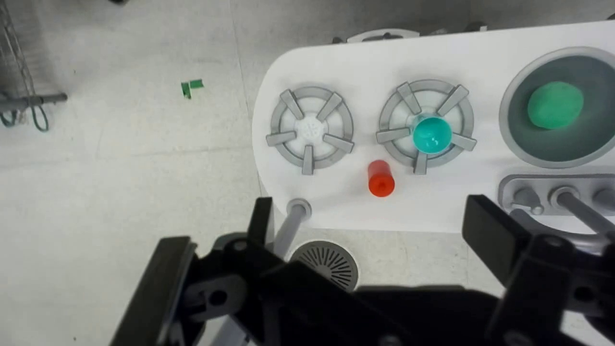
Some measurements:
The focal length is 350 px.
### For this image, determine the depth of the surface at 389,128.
0.561 metres, roughly.

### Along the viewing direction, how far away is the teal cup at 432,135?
0.499 metres from the camera.

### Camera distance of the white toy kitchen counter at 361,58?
It's about 0.541 metres away.

